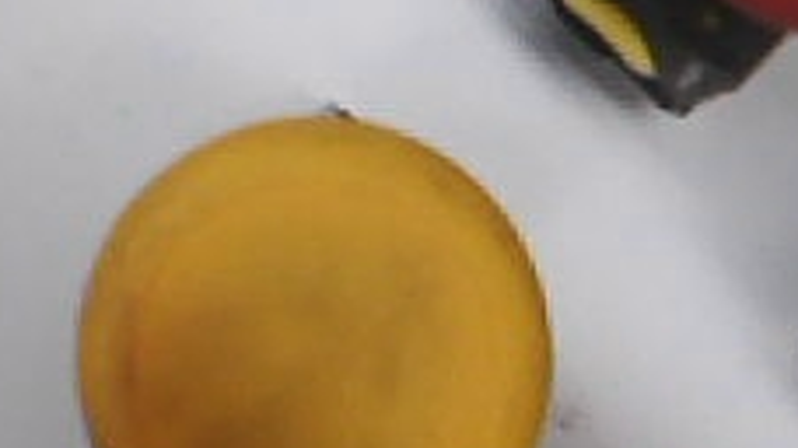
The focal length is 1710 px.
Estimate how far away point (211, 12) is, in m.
0.206
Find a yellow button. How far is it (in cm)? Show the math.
Location: (313, 334)
Endpoints: (82, 355), (551, 355)
Span in pixels = 551 - 82 = 469 px
Real span: about 3.7 cm
Distance = focal length * real span / span in pixels = 1710 * 3.7 / 469 = 13.5 cm
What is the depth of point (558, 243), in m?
0.211
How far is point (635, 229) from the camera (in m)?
0.212
